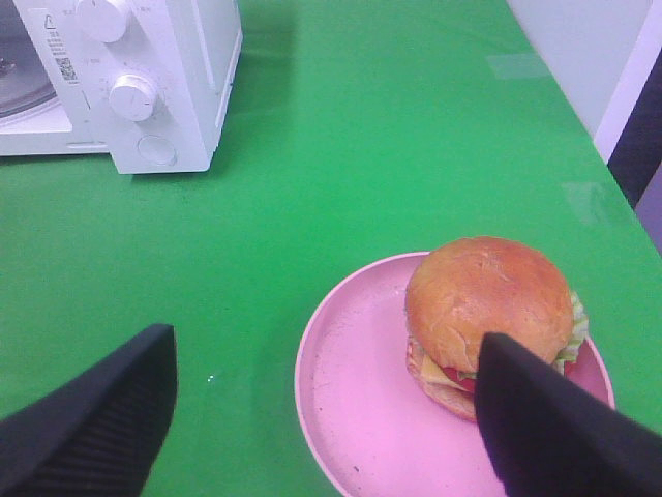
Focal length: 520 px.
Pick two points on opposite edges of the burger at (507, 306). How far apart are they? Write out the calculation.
Actual size ≈ 12.1 cm
Edge pixels: (406, 360), (564, 277)
Size in the image = √((564 - 406)² + (360 - 277)²) = 178 px
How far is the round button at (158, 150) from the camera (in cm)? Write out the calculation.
Actual size ≈ 3.4 cm
Edge pixels: (138, 150), (175, 150)
Size in the image = 175 - 138 = 37 px
Depth = focal length · actual size / size in the image = 520 · 3.4 / 37 = 47.8 cm
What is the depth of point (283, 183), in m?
0.513
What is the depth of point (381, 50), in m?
0.668
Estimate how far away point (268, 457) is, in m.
0.341
